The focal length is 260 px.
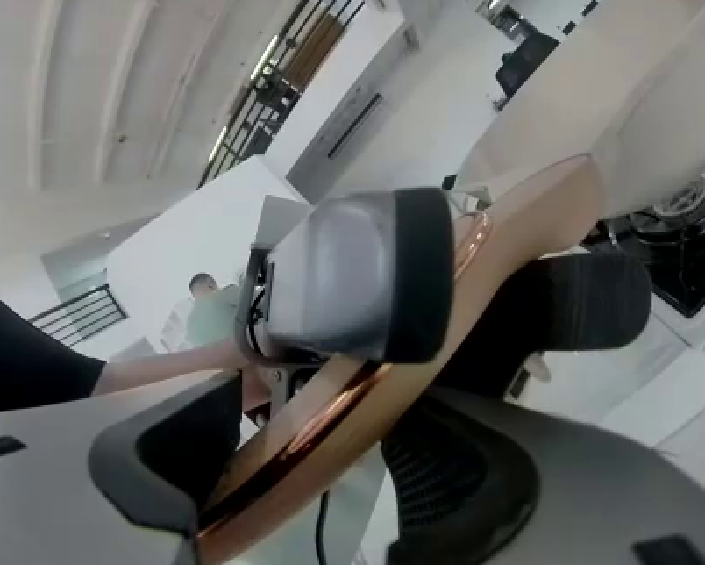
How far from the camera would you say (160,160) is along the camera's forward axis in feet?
17.336

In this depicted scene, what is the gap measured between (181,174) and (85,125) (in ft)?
11.740

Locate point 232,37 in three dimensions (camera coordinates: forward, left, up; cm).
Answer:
(385.3, 240.4, 520.9)

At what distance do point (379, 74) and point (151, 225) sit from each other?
3.844m

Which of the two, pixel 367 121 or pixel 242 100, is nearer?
pixel 242 100

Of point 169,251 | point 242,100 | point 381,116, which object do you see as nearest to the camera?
point 169,251

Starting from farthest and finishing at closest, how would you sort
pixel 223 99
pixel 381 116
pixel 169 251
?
1. pixel 223 99
2. pixel 381 116
3. pixel 169 251

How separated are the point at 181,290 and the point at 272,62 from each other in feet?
10.781

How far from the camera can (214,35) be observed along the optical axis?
3513 millimetres

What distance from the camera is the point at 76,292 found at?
3529 mm

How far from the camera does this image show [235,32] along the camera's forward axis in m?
3.781

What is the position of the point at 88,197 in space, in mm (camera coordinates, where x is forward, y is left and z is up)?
(4056, 5977, 1788)

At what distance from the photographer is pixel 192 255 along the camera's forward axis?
234.8 centimetres

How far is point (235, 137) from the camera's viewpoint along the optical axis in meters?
3.517

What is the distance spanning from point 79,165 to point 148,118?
1817 millimetres

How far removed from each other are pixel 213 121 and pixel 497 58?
663.4 cm

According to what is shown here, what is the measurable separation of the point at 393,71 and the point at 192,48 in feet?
13.322

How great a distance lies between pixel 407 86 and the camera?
3320 mm

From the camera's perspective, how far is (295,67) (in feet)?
9.009

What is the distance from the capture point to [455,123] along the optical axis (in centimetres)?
339.6

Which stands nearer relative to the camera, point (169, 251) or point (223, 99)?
point (169, 251)

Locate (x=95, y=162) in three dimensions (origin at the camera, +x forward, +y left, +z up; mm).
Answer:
(3639, 5364, 2414)
